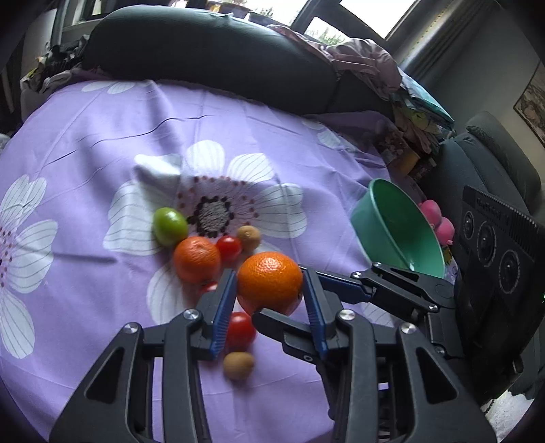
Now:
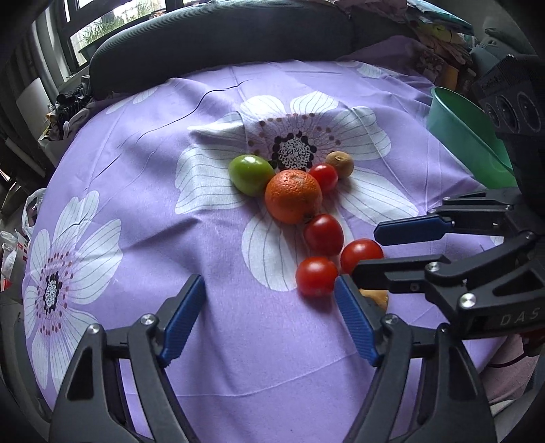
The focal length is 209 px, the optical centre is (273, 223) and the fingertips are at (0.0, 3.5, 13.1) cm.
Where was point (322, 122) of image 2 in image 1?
[249, 192]
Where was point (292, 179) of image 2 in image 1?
[197, 249]
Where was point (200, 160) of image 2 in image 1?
[133, 200]
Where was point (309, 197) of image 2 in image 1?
[207, 268]
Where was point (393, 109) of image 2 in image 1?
[325, 192]
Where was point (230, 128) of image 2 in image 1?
[168, 175]
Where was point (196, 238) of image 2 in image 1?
[114, 276]
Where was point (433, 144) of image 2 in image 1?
[347, 235]
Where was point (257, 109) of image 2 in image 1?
[199, 159]
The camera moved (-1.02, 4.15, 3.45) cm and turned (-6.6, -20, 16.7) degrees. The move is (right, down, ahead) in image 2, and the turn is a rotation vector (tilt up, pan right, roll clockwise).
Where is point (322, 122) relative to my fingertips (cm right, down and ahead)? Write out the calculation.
In image 1: (249, 192)
Lens distortion: too large to triangulate
Depth ≈ 20.0 cm
Right of the camera ≈ 5.1 cm
Down from the camera ≈ -10.7 cm
Offset = (right, down, depth) - fingertips = (5.1, -10.7, 20.0) - (0.0, 3.5, 13.1) = (5.1, -14.2, 6.9) cm
Would the fingertips close on that exact spot? no
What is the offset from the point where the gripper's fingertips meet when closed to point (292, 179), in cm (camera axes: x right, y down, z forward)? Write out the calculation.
In image 1: (197, 249)
Lens distortion: small
Without the rotation = (197, 249) rotated by (6.6, 20, -16.7) degrees = (279, 233)
Shift in y = 233 - 179 = 54 px
Pixels from centre = 233 - 223 = 10 px
Depth = (focal length × move down - pixels from centre × move ahead) / shift = (209 × 4.15 - 10 × 3.45) / 54 = (867.35 - 34.5) / 54 = 832.85 / 54 = 15.4 cm
Right of the camera = (x - centre x) × depth / focal length = (292 - 273) × 15.4 / 209 = 1.4 cm
Down from the camera = (y - centre y) × depth / focal length = (179 - 223) × 15.4 / 209 = -3.2 cm
Offset = (right, down, depth) - fingertips = (1.4, -3.2, 15.4) - (0.0, 3.5, 13.1) = (1.4, -6.7, 2.3) cm
Would the fingertips close on that exact spot? no
